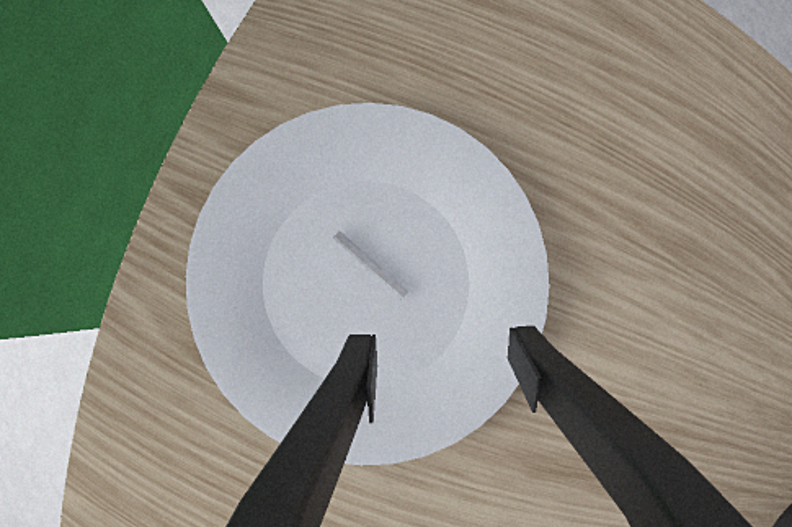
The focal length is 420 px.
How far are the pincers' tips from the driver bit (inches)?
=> 3 inches, roughly.
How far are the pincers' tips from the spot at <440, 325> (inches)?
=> 3 inches, roughly.
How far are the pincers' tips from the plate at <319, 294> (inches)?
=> 4 inches, roughly.
